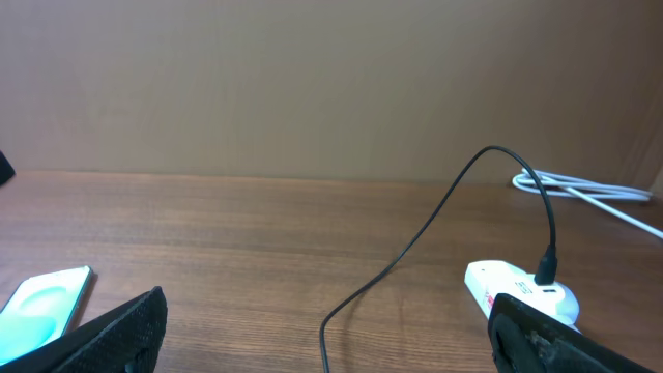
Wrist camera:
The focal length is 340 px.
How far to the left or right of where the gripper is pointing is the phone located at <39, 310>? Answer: Left 28.6 cm.
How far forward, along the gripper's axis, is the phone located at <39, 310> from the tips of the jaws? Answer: 17.4 cm.
